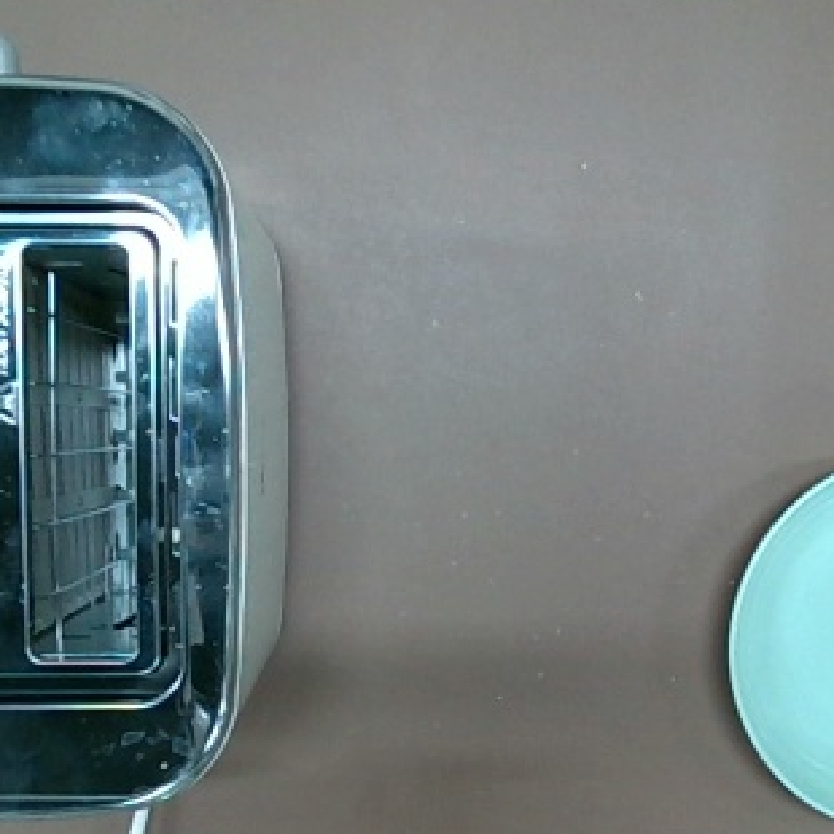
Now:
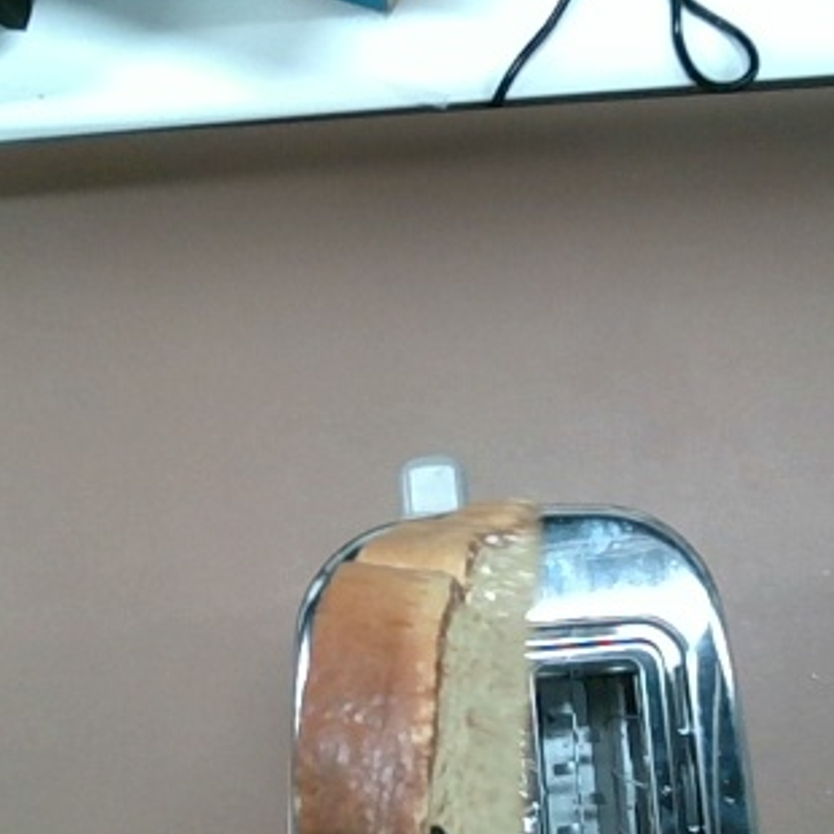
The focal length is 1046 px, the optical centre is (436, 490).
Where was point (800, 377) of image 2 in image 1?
[465, 9]
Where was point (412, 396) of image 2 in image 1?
out of view
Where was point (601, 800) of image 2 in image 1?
[99, 390]
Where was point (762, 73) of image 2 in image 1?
out of view
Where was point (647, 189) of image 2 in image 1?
out of view
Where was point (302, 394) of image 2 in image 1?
out of view
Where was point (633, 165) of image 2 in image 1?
out of view
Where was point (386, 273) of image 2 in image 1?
out of view
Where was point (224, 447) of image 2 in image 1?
out of view
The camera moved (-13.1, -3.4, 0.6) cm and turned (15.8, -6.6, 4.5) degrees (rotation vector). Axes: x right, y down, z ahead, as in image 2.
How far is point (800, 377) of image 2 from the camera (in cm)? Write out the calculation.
In image 1: (465, 9)
Lens distortion: small
Corrected for the turn = (465, 9) rotated by (-15.8, 6.6, -4.5) degrees = (555, 319)
Disparity in x = 555 - 800 = -245 px
Pixels from centre = 555 - 436 = 119 px
Depth = (focal length · move right - pixels from centre · move ahead) / disparity = (1046 · (-13.1) - 119 · 0.6) / (-245) = (-13702.6 - 71.4) / (-245) = -13774 / (-245) = 56.2 cm
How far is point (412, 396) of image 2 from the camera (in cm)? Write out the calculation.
In image 1: out of view, so can't triangulate
Depth ≈ 56.8 cm
